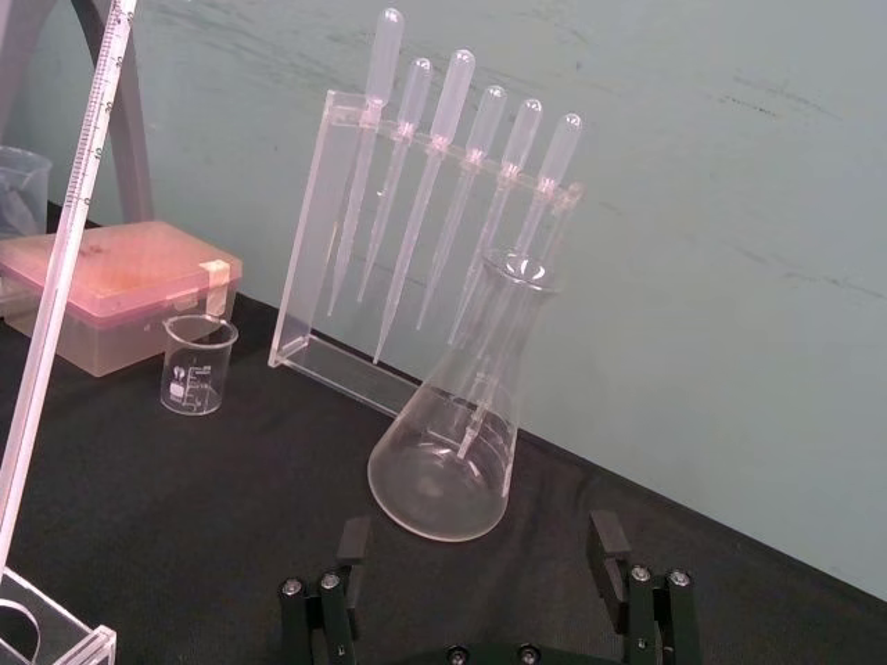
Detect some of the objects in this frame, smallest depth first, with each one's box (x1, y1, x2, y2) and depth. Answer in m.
white graduated rod: [0, 0, 137, 572]; 0.141 m
clear plastic pipette: [457, 291, 527, 460]; 0.291 m
clear plastic pipette: [516, 114, 582, 254]; 0.300 m
small glass beaker: [161, 314, 238, 416]; 0.302 m
clear plastic pipette: [449, 98, 542, 345]; 0.303 m
clear plastic pipette: [374, 50, 475, 363]; 0.307 m
clear plastic pipette: [416, 86, 507, 330]; 0.314 m
clear plastic pipette: [327, 8, 403, 316]; 0.316 m
glass erlenmeyer flask: [367, 249, 557, 542]; 0.319 m
clear plastic pipette: [358, 58, 432, 302]; 0.322 m
clear plastic container: [0, 222, 243, 377]; 0.327 m
small glass beaker: [0, 145, 51, 240]; 0.381 m

